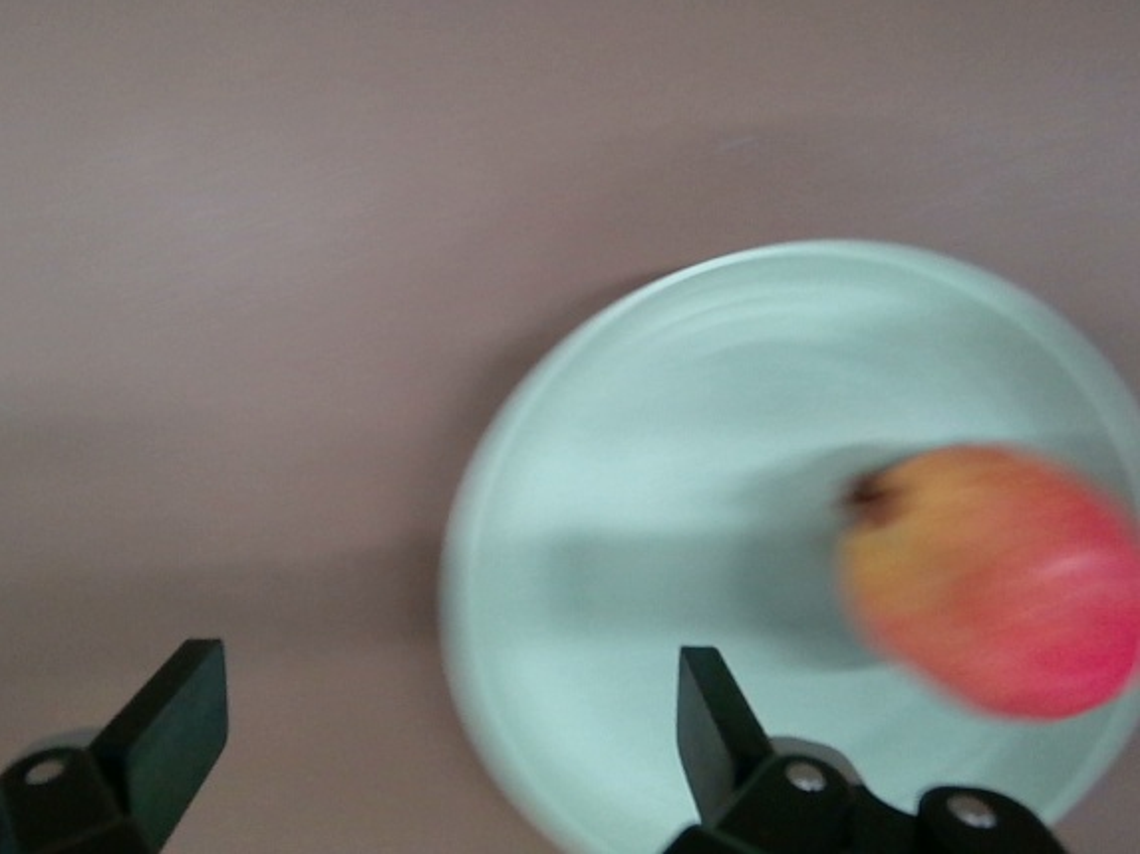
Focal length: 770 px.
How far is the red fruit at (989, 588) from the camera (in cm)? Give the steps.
Physical size ≈ 7.3 cm
Opposite edges: (989, 447), (989, 711)
Size in the image = 711 − 447 = 264 px
Depth = focal length × physical size / size in the image = 770 × 7.3 / 264 = 21.3 cm
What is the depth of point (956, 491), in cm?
21.4
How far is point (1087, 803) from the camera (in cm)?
28.0
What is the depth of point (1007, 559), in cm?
19.9
